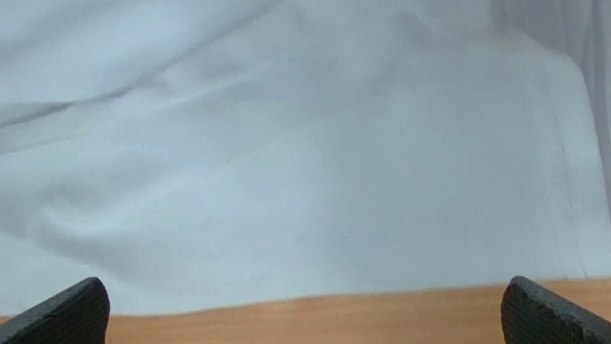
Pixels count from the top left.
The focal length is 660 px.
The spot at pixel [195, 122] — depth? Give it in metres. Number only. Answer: 0.268
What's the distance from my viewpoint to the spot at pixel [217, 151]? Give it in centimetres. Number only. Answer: 27.6
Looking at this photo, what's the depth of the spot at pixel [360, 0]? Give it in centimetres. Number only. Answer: 22.9
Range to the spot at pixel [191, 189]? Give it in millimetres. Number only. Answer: 288
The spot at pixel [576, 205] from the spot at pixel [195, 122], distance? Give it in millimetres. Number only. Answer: 147
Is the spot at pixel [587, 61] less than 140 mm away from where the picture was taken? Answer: No.
